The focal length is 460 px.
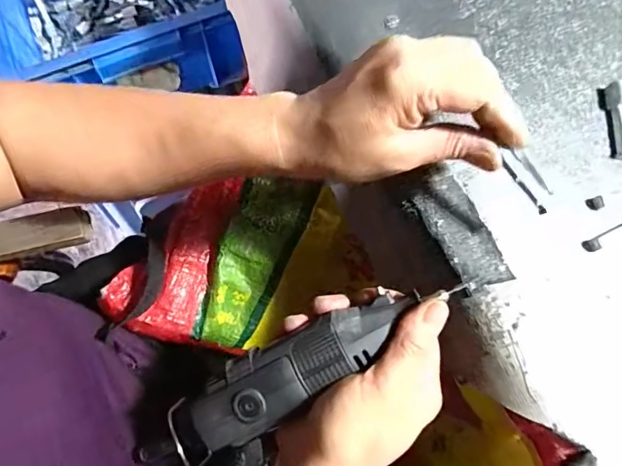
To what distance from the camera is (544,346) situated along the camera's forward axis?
0.907 feet

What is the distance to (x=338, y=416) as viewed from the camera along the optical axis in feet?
0.785

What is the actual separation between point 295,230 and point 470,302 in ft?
0.654

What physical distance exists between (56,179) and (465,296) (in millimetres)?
267

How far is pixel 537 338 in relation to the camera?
27.8cm

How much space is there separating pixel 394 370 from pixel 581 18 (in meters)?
0.323

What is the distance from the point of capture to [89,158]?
281mm

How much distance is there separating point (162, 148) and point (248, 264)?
179mm

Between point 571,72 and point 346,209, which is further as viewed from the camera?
point 346,209

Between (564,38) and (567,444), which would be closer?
(567,444)

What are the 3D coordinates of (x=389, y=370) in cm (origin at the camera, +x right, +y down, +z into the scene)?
(4.2, 7.3, 24.5)

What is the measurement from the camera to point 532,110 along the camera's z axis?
0.336m

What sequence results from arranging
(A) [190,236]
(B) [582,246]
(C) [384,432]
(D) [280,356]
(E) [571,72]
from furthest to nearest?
(A) [190,236]
(E) [571,72]
(B) [582,246]
(D) [280,356]
(C) [384,432]

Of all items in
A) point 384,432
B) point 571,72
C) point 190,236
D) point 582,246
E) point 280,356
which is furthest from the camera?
point 190,236

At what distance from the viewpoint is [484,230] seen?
297 millimetres

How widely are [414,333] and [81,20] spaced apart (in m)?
0.657

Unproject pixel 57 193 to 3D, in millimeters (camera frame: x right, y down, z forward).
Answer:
(-167, -26, 304)

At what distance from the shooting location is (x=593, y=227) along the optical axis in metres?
0.307

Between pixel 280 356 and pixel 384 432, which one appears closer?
pixel 384 432

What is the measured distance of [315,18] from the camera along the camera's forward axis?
0.352 meters

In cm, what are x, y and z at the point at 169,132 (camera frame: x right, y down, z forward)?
(-8.3, -5.9, 27.1)

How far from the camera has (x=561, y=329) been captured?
28.1 centimetres

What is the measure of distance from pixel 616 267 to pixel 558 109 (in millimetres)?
121
